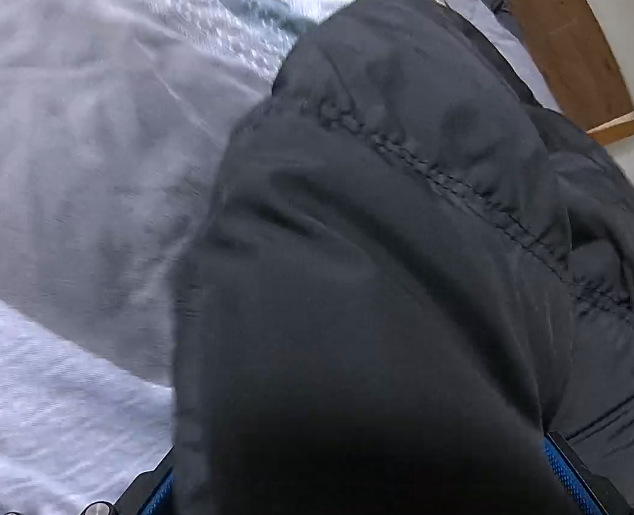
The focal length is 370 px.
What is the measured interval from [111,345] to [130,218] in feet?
0.127

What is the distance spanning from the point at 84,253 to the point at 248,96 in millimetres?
106

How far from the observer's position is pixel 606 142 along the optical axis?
53.73 inches

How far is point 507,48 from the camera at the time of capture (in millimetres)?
992

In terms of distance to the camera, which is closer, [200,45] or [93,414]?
[93,414]

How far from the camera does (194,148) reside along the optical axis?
0.133 meters

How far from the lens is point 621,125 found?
49.84 inches

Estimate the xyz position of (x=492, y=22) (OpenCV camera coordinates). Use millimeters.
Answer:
(528, -823, 963)

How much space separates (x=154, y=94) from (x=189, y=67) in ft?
0.088

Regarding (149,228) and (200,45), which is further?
(200,45)

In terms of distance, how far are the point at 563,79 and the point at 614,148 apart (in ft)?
1.760

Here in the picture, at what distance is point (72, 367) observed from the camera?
0.268 feet

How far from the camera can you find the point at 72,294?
0.290 ft

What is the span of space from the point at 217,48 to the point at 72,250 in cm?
12.2

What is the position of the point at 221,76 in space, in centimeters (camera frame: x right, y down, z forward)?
(-4.6, -8.5, 15.5)

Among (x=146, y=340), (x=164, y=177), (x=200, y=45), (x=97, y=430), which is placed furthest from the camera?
(x=200, y=45)

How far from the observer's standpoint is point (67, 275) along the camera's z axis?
0.089 m

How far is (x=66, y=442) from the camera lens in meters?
0.071

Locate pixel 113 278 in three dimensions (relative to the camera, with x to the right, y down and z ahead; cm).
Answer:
(-6.0, 0.4, 9.8)

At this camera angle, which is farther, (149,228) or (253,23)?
(253,23)

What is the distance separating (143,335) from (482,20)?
1.296 meters

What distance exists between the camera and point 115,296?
0.318 feet

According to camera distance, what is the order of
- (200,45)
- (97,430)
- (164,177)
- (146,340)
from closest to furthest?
(97,430) → (146,340) → (164,177) → (200,45)
